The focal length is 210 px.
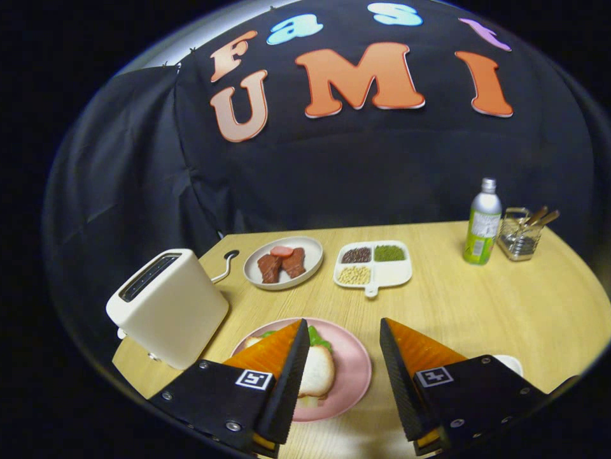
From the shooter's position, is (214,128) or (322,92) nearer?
(322,92)

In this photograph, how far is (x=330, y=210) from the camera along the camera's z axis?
2.438ft

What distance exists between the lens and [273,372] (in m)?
0.076

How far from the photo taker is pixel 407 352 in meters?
0.081

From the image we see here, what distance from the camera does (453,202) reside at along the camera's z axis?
1.741 ft

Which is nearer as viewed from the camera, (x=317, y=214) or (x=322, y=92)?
(x=322, y=92)

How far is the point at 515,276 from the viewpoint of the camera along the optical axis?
0.788 feet

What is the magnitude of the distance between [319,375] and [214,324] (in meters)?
0.236

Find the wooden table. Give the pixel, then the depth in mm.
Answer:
(472, 306), 238 mm

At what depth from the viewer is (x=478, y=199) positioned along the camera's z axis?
27.7cm

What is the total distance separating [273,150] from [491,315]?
2.714 feet

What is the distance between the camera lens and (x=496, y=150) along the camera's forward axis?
1.256 ft

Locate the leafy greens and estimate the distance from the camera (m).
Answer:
[317,336], 0.265 m

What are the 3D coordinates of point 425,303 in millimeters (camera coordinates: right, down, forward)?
(197, 144, 287)

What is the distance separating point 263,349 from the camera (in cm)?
9.9

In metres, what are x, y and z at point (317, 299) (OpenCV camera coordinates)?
(0.020, 0.154, 0.379)

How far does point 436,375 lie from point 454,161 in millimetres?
644

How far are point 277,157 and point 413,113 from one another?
1.622 ft

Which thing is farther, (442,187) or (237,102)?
(237,102)
